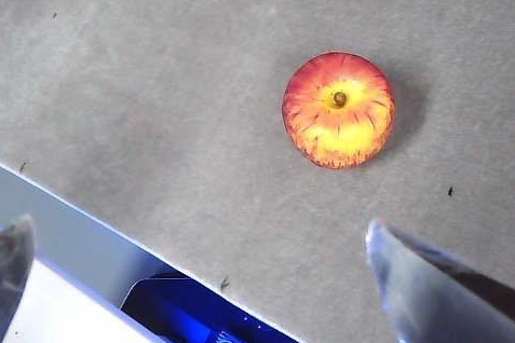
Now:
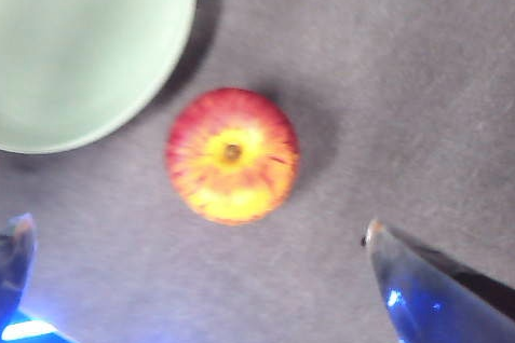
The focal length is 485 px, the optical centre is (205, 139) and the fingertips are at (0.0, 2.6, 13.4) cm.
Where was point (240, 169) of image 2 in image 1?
[348, 110]
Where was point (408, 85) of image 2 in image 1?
[486, 65]
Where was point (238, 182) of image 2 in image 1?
[346, 119]
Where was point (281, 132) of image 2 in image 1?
[381, 82]
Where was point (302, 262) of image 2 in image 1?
[395, 209]
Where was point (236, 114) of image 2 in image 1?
[344, 69]
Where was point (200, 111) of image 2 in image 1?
[314, 67]
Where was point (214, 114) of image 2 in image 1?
[326, 69]
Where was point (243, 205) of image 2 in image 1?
[350, 137]
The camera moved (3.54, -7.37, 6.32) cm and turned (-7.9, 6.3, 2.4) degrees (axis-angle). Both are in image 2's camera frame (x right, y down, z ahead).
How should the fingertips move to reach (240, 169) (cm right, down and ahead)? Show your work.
In image 1: (348, 110)
Lens distortion: small
With the camera's turn undone = (348, 110) rotated by (7.9, -6.3, -2.4) degrees = (291, 39)
Disparity in y = 39 - 169 = -130 px
Pixels from centre = 39 - 139 = -100 px
Depth = (focal length · move down - pixels from centre · move ahead) / disparity = (485 · (-7.37) - (-100) · 6.32) / (-130) = (-3574.45 - (-632)) / (-130) = -2942.45 / (-130) = 22.6 cm
Right of the camera = (x - centre x) · depth / focal length = (240 - 205) · 22.6 / 485 = 1.6 cm
Down from the camera = (y - centre y) · depth / focal length = (169 - 139) · 22.6 / 485 = 1.4 cm
From the fingertips = (right, down, depth) - fingertips = (1.6, 1.4, 22.6) - (0.0, 2.6, 13.4) = (1.6, -1.2, 9.2) cm
Is that point where the fingertips would close? no
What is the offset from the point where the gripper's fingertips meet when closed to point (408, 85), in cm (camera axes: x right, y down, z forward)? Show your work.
In image 1: (486, 65)
Lens distortion: small
With the camera's turn undone = (486, 65) rotated by (7.9, -6.3, -2.4) degrees = (422, -10)
Disparity in y = -10 - 85 = -95 px
Pixels from centre = -10 - 139 = -149 px
Depth = (focal length · move down - pixels from centre · move ahead) / disparity = (485 · (-7.37) - (-149) · 6.32) / (-95) = (-3574.45 - (-941.68)) / (-95) = -2632.77 / (-95) = 27.7 cm
Right of the camera = (x - centre x) · depth / focal length = (408 - 205) · 27.7 / 485 = 11.6 cm
Down from the camera = (y - centre y) · depth / focal length = (85 - 139) · 27.7 / 485 = -3.1 cm
From the fingertips = (right, down, depth) - fingertips = (11.6, -3.1, 27.7) - (0.0, 2.6, 13.4) = (11.6, -5.7, 14.3) cm
Is that point where the fingertips would close? no
